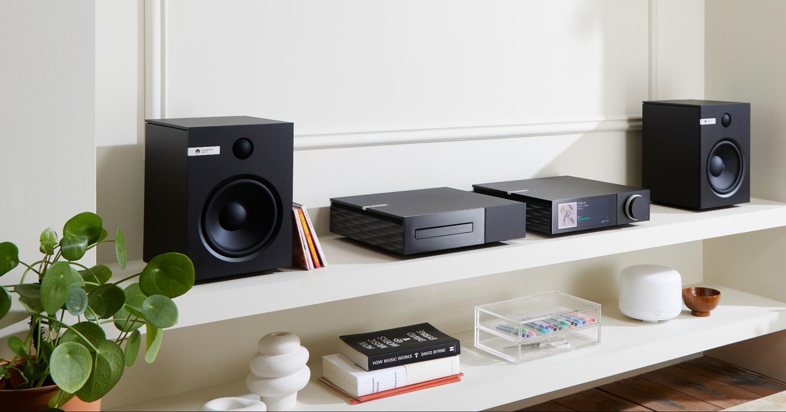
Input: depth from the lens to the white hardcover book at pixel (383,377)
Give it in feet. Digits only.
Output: 7.5
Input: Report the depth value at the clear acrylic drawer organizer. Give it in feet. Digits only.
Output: 8.2
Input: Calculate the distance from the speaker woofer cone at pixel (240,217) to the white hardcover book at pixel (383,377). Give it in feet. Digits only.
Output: 1.5
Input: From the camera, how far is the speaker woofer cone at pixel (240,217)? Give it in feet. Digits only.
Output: 7.0
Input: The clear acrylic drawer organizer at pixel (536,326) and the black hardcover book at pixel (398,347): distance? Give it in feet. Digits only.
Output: 1.1
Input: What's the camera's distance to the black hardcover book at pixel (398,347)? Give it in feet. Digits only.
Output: 7.7
